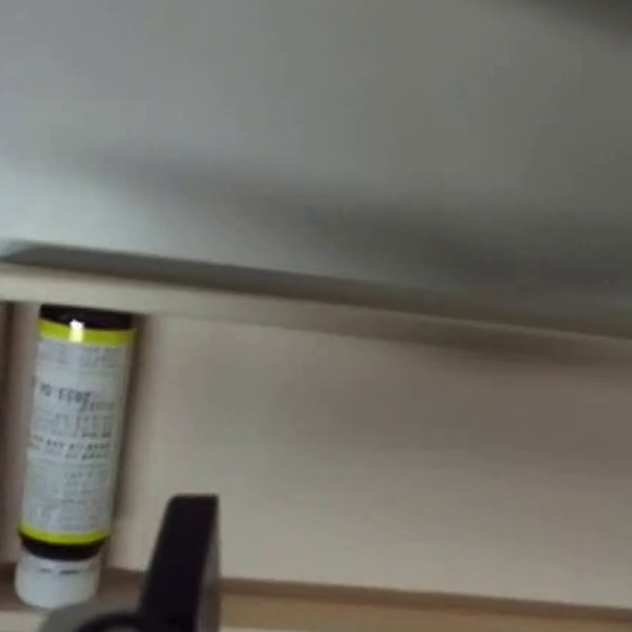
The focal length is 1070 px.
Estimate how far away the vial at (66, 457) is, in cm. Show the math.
Real size ≈ 2.4 cm
Edges: (26, 454), (119, 463)
Size in pixels = sqrt((119 - 26)^2 + (463 - 454)^2) = 93 px
Depth = focal length * real size / size in pixels = 1070 * 2.4 / 93 = 27.6 cm
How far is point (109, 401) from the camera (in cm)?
27.3
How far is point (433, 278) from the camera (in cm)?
29.6
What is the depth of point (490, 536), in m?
0.313
